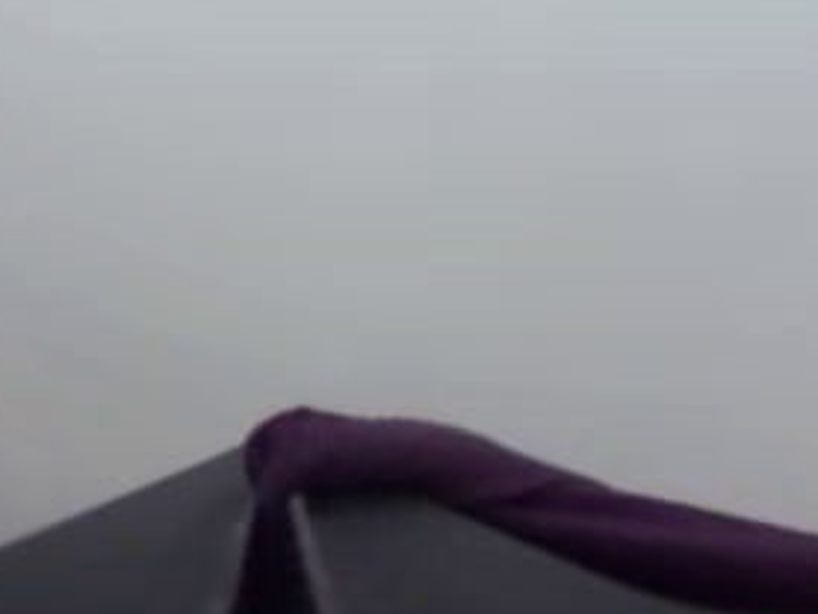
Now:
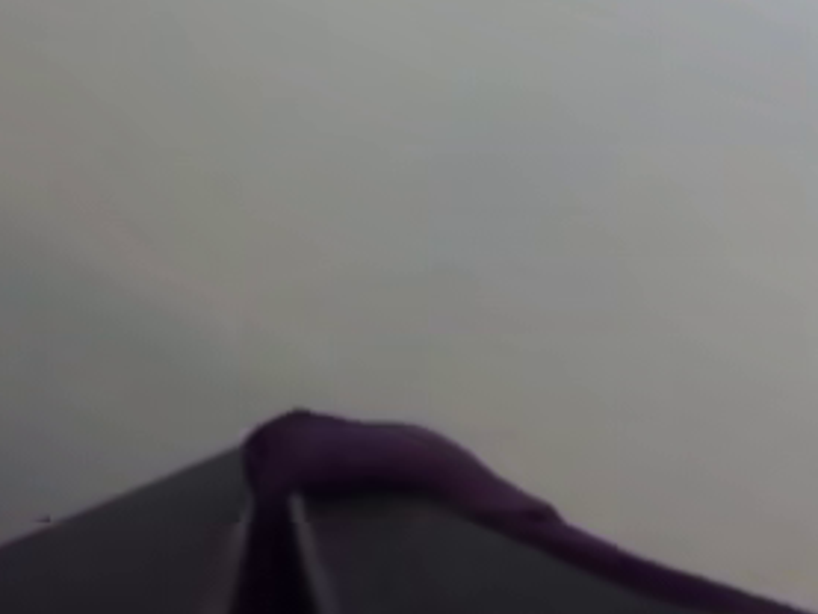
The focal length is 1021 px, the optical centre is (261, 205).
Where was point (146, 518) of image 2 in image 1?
on the gripper
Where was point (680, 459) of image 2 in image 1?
out of view
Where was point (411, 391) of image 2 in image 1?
out of view
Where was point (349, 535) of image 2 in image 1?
on the gripper
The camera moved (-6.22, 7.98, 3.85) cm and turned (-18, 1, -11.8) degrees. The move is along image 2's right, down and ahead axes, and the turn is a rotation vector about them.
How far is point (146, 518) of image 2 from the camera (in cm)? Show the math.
Same point in image 1: it moves with the camera, so can't triangulate
Depth by eye ≈ 7.8 cm
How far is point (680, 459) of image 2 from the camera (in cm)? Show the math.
Same point in image 1: out of view, so can't triangulate
Depth by eye ≈ 76.0 cm
